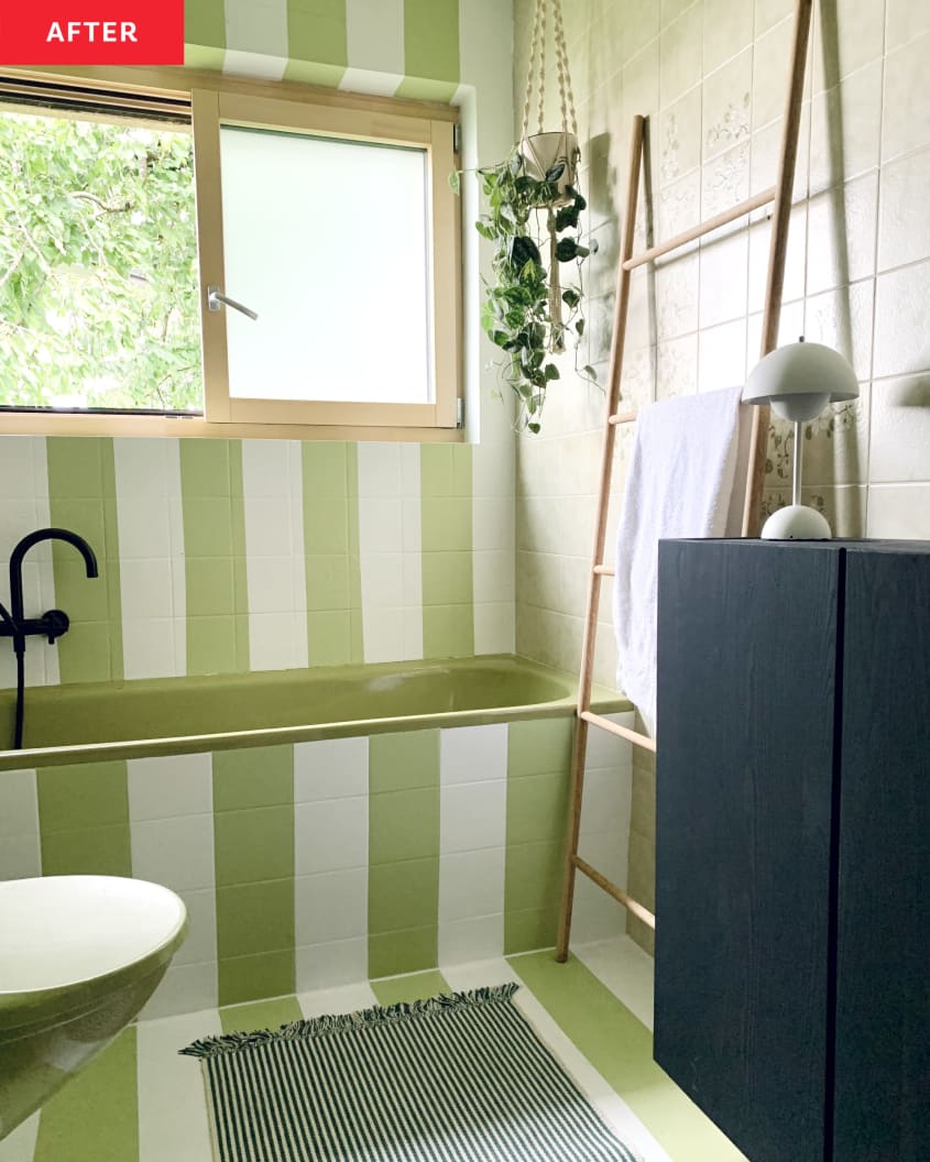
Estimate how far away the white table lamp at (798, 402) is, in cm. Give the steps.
Endpoints: (805, 339), (768, 540)
Physical span ≈ 30.0 cm
Span in the image = sqrt((805 - 768)^2 + (540 - 339)^2) = 204 px
Focal length ≈ 870 px
Distance = focal length * physical span / span in the image = 870 * 30.0 / 204 = 127.9 cm
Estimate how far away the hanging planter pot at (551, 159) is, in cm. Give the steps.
Endpoints: (554, 131), (554, 206)
Physical span ≈ 18.7 cm
Span in the image = 206 - 131 = 75 px
Distance = focal length * physical span / span in the image = 870 * 18.7 / 75 = 216.9 cm
